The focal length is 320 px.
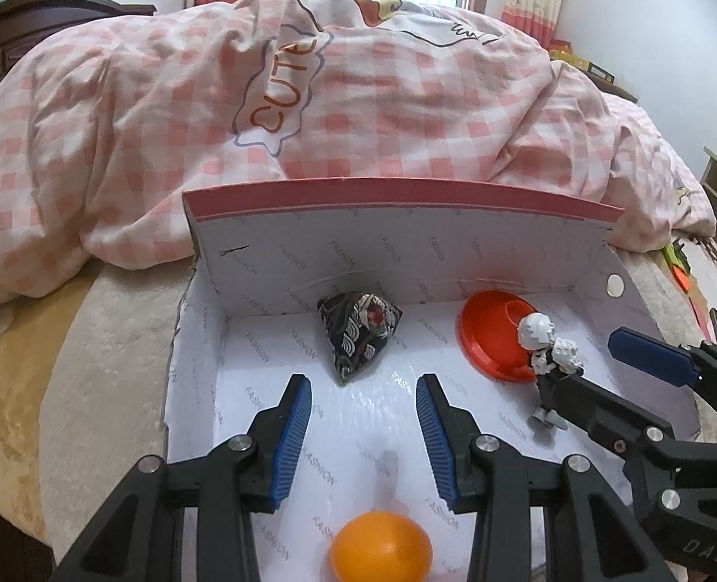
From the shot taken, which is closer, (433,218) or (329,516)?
(329,516)

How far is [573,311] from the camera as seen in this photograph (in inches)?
8.57

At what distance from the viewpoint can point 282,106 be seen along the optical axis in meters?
0.22

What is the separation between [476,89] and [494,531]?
0.945 feet

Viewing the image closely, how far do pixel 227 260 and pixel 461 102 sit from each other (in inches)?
8.46

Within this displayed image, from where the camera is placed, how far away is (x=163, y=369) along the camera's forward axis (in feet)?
0.53

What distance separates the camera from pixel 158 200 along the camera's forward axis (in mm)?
193

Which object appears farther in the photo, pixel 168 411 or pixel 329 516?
pixel 329 516

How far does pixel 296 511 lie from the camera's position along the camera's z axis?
0.390 feet

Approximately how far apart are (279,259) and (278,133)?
0.13 m

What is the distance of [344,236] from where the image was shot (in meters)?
0.16

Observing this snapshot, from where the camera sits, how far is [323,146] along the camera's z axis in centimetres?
21.7

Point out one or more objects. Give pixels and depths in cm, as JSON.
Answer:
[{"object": "orange ball", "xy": [381, 554], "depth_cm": 8.3}, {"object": "patterned triangular pouch", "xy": [357, 336], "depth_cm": 15.7}, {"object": "orange disc", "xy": [490, 330], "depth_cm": 18.5}, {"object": "pink checked duvet", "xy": [355, 107], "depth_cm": 20.8}]

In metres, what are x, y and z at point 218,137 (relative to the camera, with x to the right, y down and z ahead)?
(-0.110, -0.121, 0.211)

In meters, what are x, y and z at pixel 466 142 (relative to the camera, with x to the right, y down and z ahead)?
(0.084, -0.117, 0.219)

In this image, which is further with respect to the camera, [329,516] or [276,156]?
[276,156]

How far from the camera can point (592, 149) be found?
0.23m

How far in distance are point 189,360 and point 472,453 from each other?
119mm
